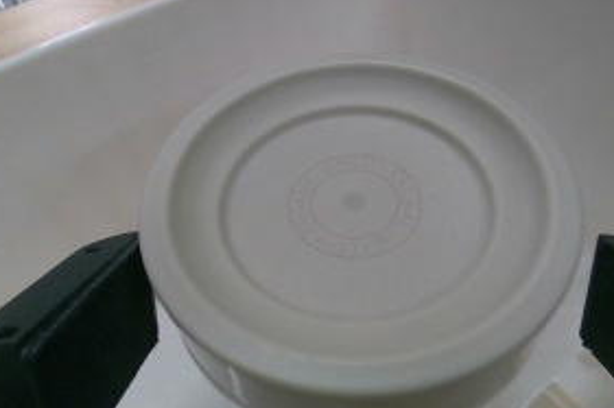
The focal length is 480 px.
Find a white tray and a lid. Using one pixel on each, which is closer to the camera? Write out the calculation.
White tray: at (9, 153), depth ≈ 12.4 cm
Lid: at (361, 225), depth ≈ 8.8 cm
Compare the depths: 8.8 < 12.4
Answer: lid
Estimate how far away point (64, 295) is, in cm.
6.8
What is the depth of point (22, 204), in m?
0.134
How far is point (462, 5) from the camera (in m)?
0.165
